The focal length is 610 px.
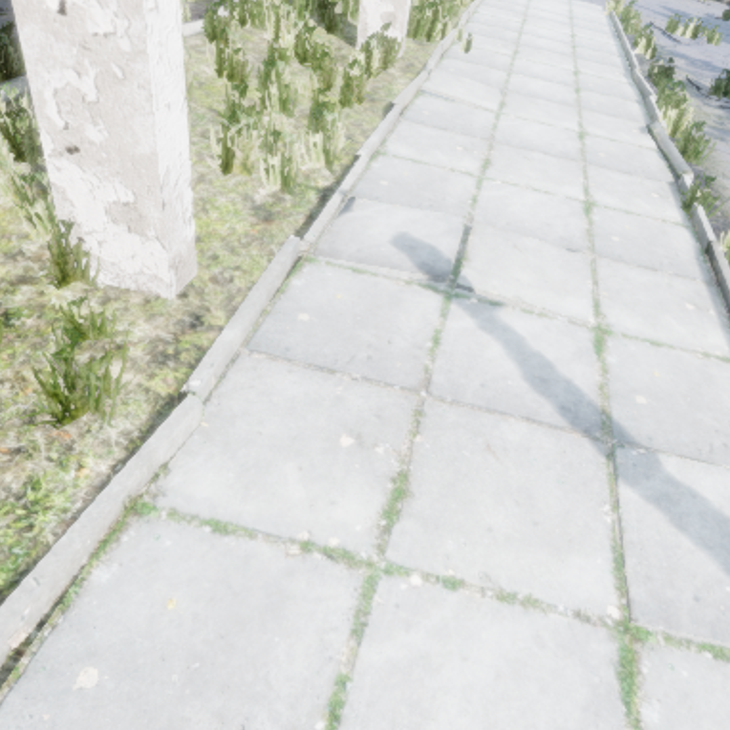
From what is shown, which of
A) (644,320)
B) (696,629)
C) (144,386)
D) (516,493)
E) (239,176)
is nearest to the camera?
(696,629)

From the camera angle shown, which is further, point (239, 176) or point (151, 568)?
point (239, 176)

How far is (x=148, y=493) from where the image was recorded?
266cm

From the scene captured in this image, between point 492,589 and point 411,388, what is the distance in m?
1.13

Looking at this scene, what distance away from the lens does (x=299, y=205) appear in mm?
4606

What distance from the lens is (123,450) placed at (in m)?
2.81

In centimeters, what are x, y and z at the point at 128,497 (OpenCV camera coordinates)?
(-88, 49, 255)

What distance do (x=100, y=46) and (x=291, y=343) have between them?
163 centimetres

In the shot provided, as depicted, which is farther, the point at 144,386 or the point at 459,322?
the point at 459,322

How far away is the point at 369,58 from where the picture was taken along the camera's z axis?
691 cm

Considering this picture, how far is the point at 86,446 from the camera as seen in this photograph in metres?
2.81

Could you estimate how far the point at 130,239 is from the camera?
134 inches

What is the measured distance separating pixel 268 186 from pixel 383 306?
157 centimetres

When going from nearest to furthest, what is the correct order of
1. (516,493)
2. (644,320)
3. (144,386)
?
(516,493) → (144,386) → (644,320)

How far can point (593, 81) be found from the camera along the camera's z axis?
8.65 m

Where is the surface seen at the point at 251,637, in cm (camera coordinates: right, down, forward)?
(-37, 92, 226)

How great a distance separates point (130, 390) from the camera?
3066 millimetres

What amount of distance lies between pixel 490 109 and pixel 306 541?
6005mm

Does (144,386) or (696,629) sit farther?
(144,386)

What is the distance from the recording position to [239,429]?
2.95 m

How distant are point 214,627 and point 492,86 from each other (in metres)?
7.33

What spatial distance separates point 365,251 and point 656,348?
2033mm

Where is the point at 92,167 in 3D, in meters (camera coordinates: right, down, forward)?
(-1.33, -1.00, 3.17)
